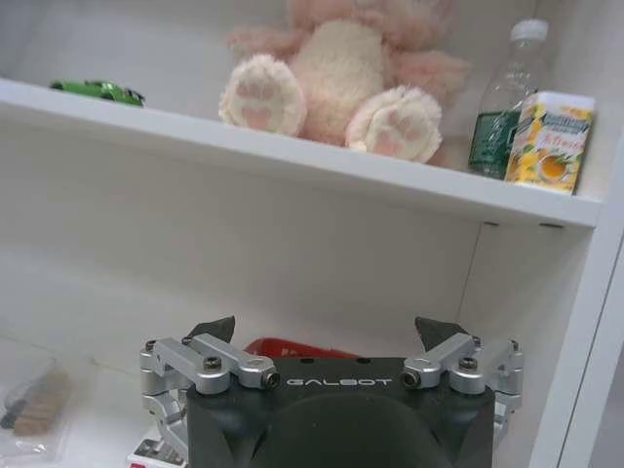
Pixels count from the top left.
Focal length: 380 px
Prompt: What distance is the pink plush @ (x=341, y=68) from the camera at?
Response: Approximately 36.8 centimeters.

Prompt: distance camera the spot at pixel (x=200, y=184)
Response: Depth: 53.6 centimeters.

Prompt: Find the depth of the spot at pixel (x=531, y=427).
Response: Roughly 28.2 centimeters.

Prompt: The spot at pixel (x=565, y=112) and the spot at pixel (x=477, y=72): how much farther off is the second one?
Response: About 19.5 centimeters.

